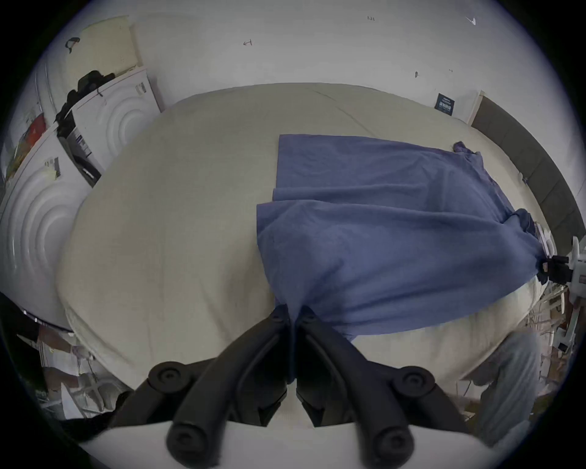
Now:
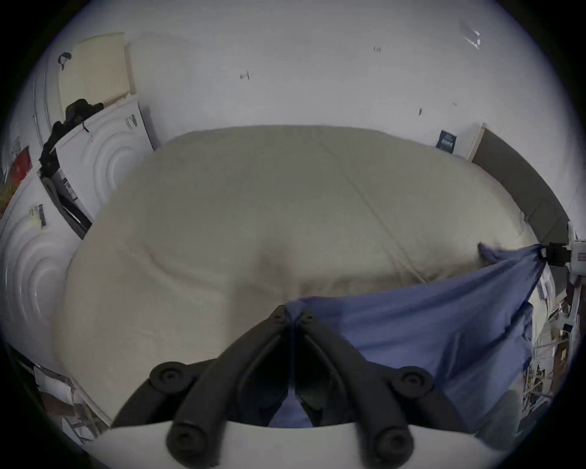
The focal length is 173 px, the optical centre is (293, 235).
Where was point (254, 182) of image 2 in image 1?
[260, 111]
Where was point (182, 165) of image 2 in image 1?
[193, 112]
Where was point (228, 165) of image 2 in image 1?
[236, 106]
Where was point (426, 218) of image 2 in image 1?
[413, 139]
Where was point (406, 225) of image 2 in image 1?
[394, 138]
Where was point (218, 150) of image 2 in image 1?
[226, 100]
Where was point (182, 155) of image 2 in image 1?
[193, 107]
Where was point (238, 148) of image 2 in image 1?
[244, 97]
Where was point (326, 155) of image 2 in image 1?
[323, 98]
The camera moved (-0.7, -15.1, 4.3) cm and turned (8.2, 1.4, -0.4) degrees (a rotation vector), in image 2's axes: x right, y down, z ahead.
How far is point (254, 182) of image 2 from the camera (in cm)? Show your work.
In image 1: (260, 111)
Lens distortion: too large to triangulate
Estimated depth ≈ 38.1 cm
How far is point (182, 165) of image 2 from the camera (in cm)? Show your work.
In image 1: (193, 112)
Lens distortion: too large to triangulate
Estimated depth ≈ 46.6 cm
